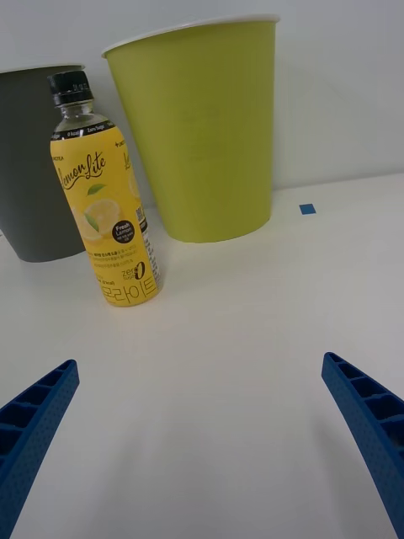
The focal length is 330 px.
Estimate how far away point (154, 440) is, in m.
0.202
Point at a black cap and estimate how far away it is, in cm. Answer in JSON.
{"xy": [67, 87], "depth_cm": 25.4}
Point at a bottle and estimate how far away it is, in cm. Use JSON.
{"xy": [94, 167], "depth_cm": 26.5}
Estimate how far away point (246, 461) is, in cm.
18.2
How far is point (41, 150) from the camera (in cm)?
38.5
